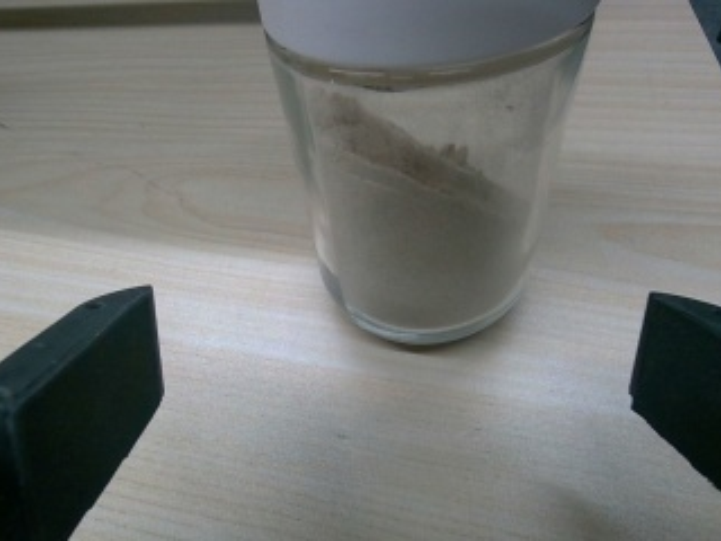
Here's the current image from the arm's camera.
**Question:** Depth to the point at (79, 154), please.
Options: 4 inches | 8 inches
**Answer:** 8 inches

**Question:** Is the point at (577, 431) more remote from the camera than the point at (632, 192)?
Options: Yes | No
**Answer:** No

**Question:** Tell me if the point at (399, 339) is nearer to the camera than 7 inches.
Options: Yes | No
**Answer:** Yes

